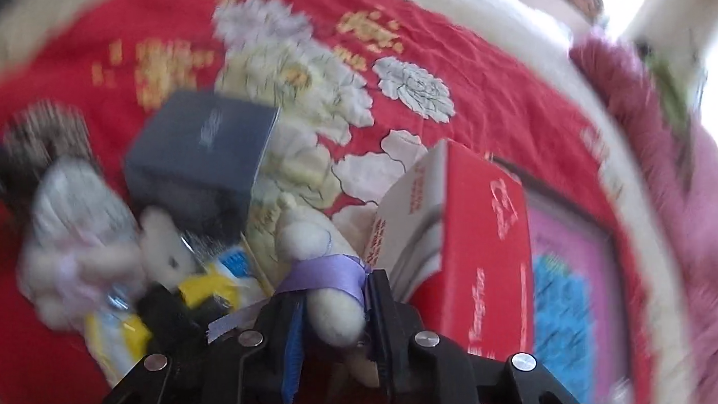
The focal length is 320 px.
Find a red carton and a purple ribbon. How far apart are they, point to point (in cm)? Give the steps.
Red carton: at (482, 255), depth ≈ 12.6 cm
Purple ribbon: at (328, 281), depth ≈ 10.2 cm
Gap in the image plane ≈ 6.5 cm
Depth gap = 12.6 - 10.2 = 2.4 cm
Total distance = √(gap in the image plane² + depth gap²) = √(6.5² + 2.4²) = 6.9 cm
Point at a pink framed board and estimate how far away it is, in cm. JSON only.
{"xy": [569, 286], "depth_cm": 24.5}
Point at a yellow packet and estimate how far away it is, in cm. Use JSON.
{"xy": [205, 291], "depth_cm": 12.6}
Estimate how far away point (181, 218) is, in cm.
15.4
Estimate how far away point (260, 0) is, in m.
0.38
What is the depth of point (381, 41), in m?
0.39
